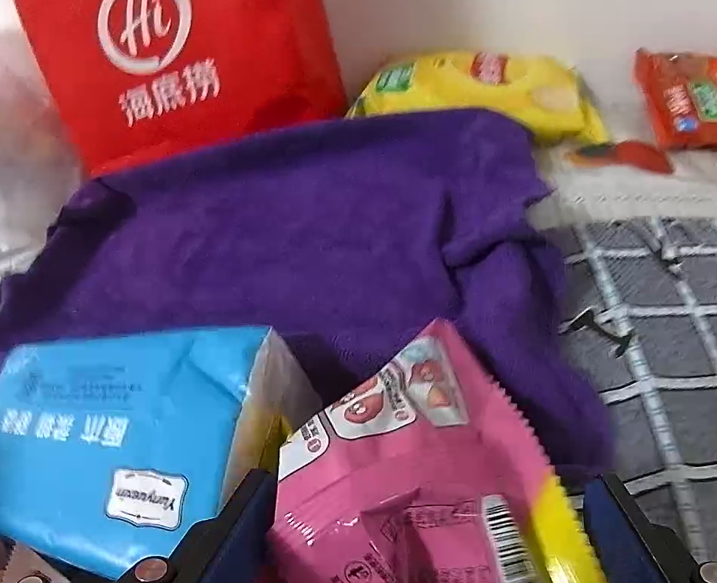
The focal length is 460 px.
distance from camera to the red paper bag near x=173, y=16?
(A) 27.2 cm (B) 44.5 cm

A

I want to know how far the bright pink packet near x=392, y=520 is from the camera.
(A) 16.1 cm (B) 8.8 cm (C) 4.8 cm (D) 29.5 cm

B

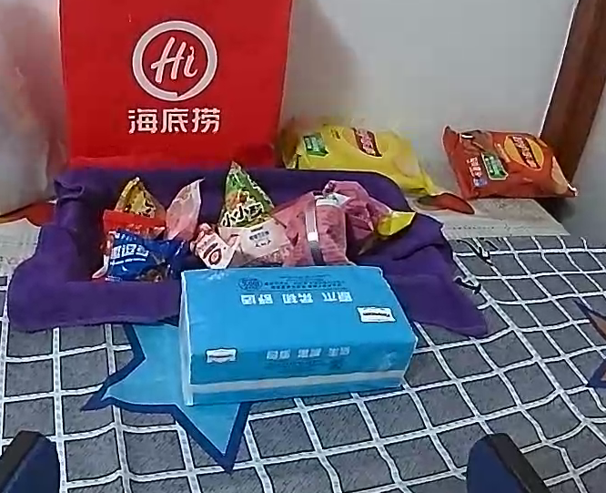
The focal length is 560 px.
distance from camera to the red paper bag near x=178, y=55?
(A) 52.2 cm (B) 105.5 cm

A

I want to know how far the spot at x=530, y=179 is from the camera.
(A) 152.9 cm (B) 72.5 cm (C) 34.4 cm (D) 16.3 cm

B

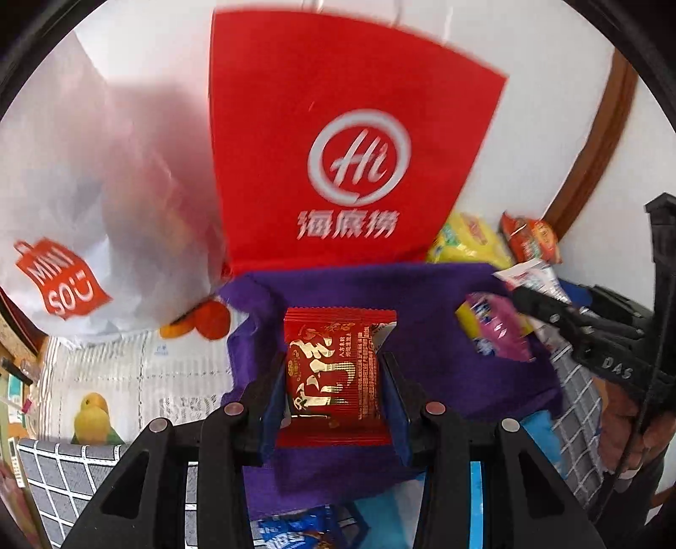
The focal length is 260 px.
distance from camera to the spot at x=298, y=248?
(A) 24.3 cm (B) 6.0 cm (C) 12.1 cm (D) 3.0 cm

A

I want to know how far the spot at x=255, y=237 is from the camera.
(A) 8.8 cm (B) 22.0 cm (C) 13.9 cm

B

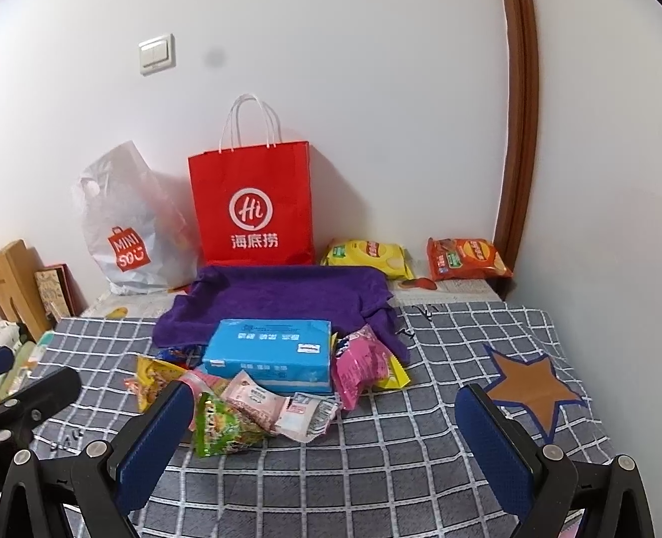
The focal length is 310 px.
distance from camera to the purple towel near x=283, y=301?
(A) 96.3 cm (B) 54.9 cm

B

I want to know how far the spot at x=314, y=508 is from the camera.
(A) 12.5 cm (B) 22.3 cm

B

